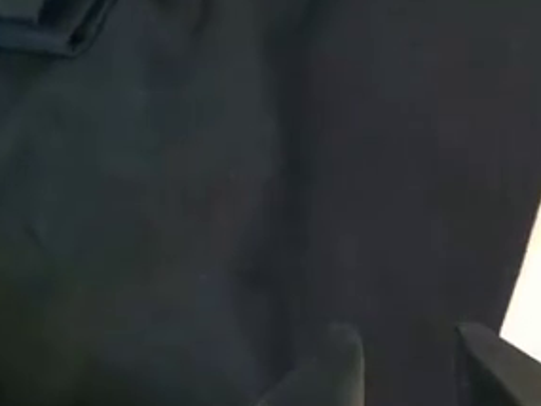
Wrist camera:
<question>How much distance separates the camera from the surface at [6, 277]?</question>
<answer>18.1 cm</answer>
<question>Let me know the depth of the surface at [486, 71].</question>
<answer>19.3 cm</answer>
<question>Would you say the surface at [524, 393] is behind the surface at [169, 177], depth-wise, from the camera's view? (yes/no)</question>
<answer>no</answer>
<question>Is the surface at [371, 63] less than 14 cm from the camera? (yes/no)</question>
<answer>no</answer>
